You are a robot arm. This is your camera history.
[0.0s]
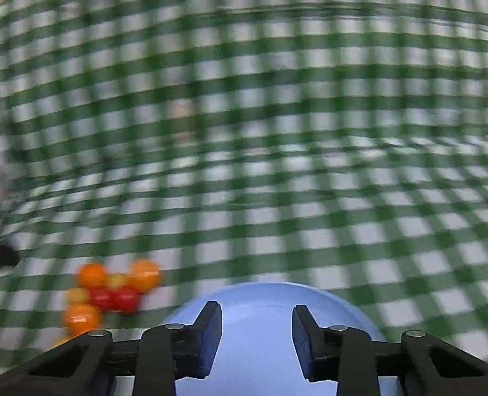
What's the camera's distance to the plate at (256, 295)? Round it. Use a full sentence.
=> From where the picture was taken, the plate at (256, 295) is about 33 cm away.
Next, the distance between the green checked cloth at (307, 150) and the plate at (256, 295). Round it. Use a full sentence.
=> The green checked cloth at (307, 150) and the plate at (256, 295) sit about 32 cm from each other.
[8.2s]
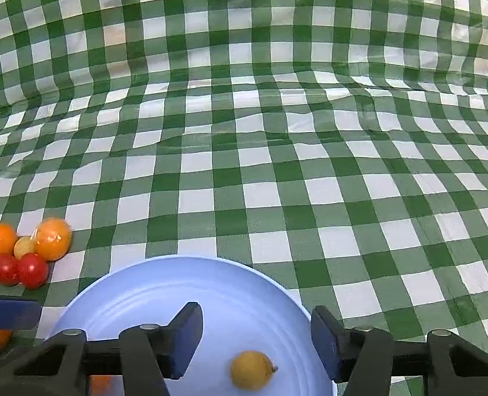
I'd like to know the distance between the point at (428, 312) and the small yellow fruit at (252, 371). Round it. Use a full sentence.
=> The segment joining the point at (428, 312) and the small yellow fruit at (252, 371) has a length of 15 cm.
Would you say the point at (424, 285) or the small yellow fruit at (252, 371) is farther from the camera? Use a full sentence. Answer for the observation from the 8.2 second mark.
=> Of the point at (424, 285) and the small yellow fruit at (252, 371), the more distant from the viewpoint is the point at (424, 285).
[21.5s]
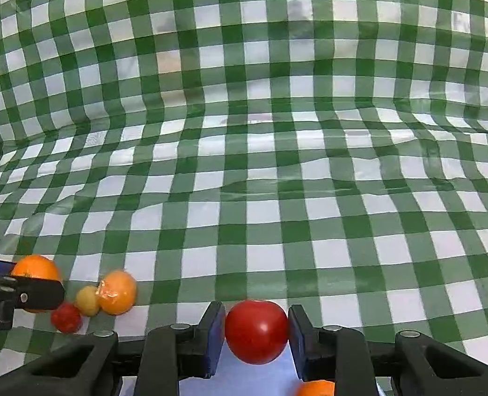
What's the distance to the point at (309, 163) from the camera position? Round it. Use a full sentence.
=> In camera coordinates, the point at (309, 163) has a depth of 40 cm.
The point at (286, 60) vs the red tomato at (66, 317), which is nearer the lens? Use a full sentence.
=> Of the point at (286, 60) and the red tomato at (66, 317), the camera is closer to the red tomato at (66, 317).
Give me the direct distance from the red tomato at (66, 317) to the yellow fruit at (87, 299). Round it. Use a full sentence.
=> The real-world distance between the red tomato at (66, 317) and the yellow fruit at (87, 299) is approximately 3 cm.
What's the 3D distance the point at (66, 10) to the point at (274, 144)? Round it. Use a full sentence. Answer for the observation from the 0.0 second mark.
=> The straight-line distance between the point at (66, 10) and the point at (274, 144) is 47 cm.
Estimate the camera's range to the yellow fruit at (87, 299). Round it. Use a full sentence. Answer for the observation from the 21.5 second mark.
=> In camera coordinates, the yellow fruit at (87, 299) has a depth of 29 cm.
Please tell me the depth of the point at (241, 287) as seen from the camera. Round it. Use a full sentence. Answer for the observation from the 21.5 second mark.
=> Relative to the camera, the point at (241, 287) sits at a depth of 30 cm.
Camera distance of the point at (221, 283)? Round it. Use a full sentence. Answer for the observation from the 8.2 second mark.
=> From where the picture was taken, the point at (221, 283) is about 25 cm away.
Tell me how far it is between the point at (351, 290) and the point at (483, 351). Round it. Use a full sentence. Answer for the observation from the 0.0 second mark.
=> The point at (351, 290) and the point at (483, 351) are 16 cm apart.
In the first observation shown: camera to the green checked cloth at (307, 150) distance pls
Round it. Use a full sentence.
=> The range from the camera to the green checked cloth at (307, 150) is 58 cm.
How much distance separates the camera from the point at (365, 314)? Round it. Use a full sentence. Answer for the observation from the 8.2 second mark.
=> Relative to the camera, the point at (365, 314) sits at a depth of 24 cm.
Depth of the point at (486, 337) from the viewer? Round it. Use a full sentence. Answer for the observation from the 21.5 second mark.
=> The range from the camera to the point at (486, 337) is 23 cm.
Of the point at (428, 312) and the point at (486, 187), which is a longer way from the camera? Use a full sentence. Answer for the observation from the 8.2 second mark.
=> Of the pair the point at (428, 312) and the point at (486, 187), the one farther out is the point at (486, 187).
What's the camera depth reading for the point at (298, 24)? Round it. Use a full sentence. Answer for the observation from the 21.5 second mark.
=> The estimated depth of the point at (298, 24) from the camera is 43 cm.
